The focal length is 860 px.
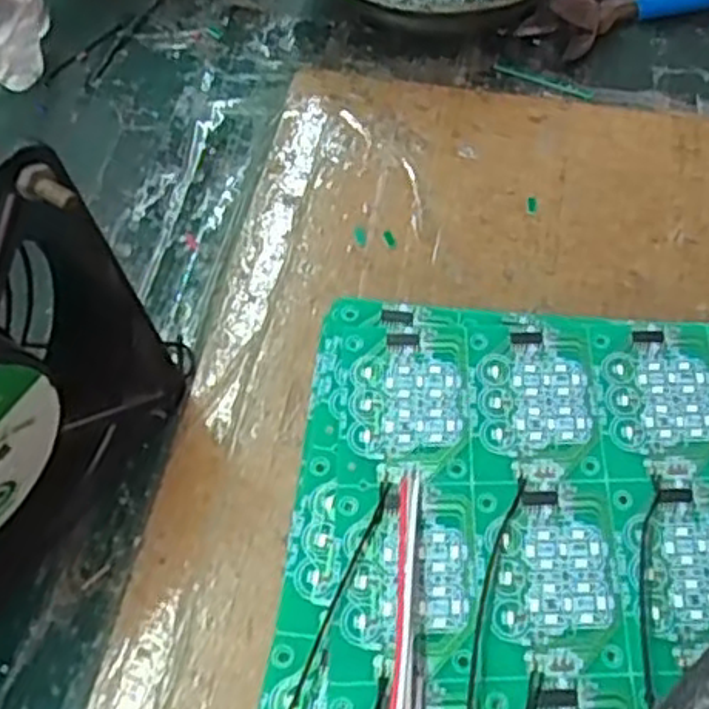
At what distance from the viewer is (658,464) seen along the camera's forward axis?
242 mm

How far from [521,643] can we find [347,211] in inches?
6.08

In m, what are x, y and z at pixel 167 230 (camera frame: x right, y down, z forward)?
(-0.065, -0.044, 0.312)

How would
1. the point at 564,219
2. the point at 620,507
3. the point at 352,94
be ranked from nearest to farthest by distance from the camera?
1. the point at 620,507
2. the point at 564,219
3. the point at 352,94

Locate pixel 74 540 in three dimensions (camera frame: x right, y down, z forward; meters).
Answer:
(-0.078, 0.052, 0.263)

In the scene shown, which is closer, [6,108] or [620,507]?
[620,507]

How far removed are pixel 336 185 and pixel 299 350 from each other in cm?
6.8

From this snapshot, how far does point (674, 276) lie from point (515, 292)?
0.183 feet

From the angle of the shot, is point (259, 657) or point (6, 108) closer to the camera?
point (259, 657)

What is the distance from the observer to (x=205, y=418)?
27.3cm

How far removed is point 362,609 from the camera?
0.761 ft

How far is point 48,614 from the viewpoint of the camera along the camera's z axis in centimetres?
25.4

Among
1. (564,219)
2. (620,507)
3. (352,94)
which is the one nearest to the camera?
(620,507)

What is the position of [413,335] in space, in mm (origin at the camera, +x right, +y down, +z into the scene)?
(19, -6, 266)

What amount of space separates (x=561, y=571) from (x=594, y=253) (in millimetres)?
113

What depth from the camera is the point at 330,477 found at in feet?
0.82

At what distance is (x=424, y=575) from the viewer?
0.769ft

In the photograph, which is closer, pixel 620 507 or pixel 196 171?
pixel 620 507

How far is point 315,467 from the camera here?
0.25m

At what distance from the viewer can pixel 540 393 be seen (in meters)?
0.25

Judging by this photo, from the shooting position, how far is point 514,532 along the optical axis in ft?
0.78

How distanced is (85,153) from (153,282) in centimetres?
6.6

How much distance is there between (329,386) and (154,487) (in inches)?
2.27
